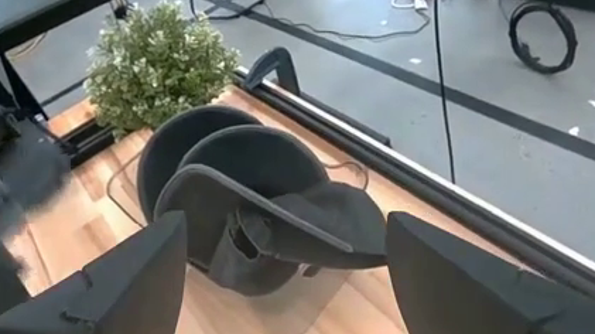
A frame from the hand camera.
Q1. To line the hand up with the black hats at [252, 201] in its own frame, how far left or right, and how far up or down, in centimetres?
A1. left by 0.7, then down by 9.7

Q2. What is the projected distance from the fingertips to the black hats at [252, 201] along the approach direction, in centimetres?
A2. 20.9

